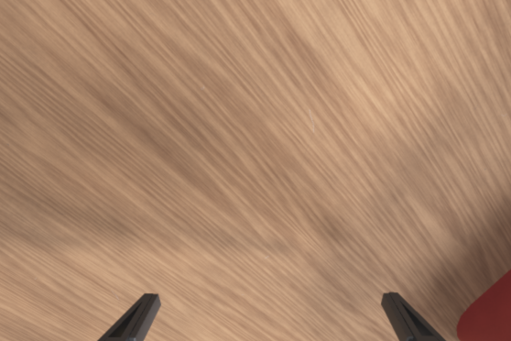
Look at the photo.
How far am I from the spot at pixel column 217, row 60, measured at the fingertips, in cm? ~10.1 cm
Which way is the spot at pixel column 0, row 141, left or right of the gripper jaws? Left
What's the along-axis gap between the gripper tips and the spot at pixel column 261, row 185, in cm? ~3.2 cm
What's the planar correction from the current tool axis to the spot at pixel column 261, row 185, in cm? Left by 0.5 cm, then up by 4.1 cm
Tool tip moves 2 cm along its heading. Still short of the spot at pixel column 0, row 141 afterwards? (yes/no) Yes
